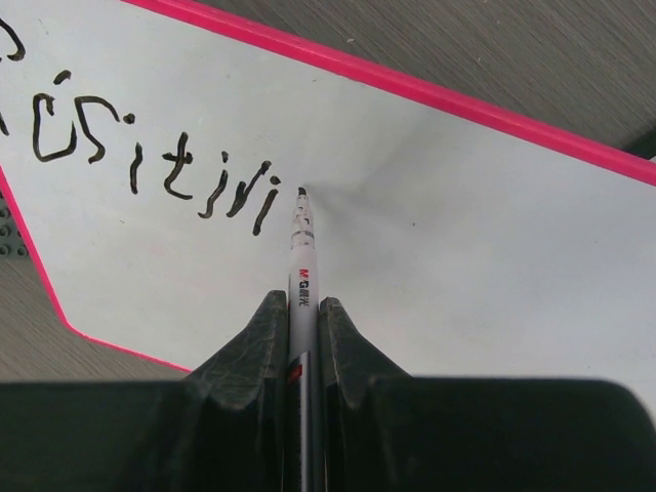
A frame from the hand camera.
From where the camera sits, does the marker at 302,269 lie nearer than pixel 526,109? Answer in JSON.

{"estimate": true}

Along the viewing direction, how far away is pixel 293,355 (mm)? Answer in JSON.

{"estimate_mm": 114}

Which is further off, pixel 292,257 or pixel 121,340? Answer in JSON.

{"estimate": "pixel 121,340"}

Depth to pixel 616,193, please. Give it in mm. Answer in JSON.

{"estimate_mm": 167}

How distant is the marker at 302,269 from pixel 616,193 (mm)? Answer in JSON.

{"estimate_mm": 121}

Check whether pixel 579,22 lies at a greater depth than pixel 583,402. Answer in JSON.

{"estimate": true}

